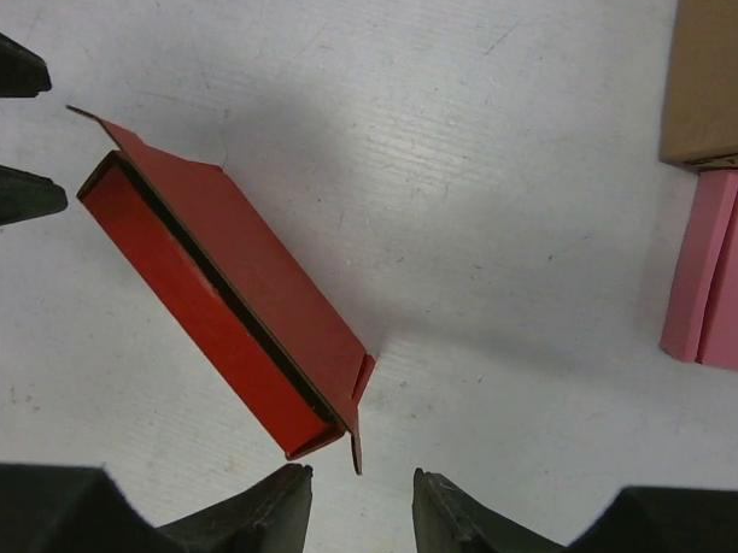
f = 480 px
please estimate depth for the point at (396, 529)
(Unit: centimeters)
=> 25.8 centimetres
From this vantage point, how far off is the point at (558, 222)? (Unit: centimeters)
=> 21.6 centimetres
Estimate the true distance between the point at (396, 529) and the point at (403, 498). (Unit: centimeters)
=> 2.0 centimetres
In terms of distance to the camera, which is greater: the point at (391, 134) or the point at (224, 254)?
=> the point at (391, 134)
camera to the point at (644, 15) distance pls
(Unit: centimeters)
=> 19.7 centimetres
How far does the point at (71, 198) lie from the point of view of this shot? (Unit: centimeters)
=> 24.9 centimetres
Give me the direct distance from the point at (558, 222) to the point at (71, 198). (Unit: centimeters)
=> 24.8 centimetres
